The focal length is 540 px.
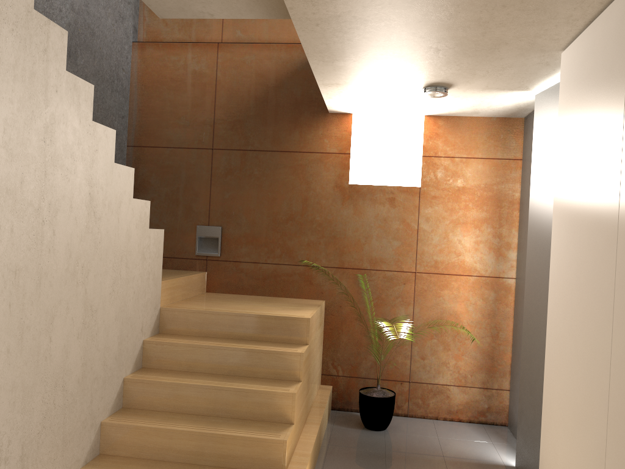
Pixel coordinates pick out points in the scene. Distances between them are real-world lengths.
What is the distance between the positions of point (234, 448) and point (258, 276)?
76.4 inches

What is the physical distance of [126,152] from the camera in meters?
4.83

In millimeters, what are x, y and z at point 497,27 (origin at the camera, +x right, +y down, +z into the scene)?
(888, -993, 2594)

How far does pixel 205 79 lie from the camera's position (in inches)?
187

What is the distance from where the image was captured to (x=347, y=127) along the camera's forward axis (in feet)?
15.1

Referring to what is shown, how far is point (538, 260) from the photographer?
11.3 feet

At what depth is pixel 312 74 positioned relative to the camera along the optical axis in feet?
15.2

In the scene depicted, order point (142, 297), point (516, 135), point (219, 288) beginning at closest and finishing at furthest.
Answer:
point (142, 297)
point (516, 135)
point (219, 288)

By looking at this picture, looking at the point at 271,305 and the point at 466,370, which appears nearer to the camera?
the point at 271,305

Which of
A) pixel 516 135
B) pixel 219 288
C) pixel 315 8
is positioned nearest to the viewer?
pixel 315 8

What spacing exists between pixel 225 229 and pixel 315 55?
79.3 inches

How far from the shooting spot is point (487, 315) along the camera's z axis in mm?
4448

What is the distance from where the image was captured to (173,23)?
4.89 metres

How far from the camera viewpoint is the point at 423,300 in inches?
178

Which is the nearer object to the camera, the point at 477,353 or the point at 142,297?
the point at 142,297

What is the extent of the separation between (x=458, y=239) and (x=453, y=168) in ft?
1.93

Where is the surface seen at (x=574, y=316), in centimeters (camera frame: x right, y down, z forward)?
(120, 37, 247)

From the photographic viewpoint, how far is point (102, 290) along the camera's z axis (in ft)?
9.69

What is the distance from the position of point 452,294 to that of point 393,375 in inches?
33.0

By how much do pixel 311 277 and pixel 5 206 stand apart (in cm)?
280

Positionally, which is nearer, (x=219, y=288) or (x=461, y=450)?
(x=461, y=450)

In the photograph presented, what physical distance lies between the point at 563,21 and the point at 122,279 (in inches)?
105

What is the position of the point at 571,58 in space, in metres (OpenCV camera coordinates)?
(1.29, -0.88, 2.69)
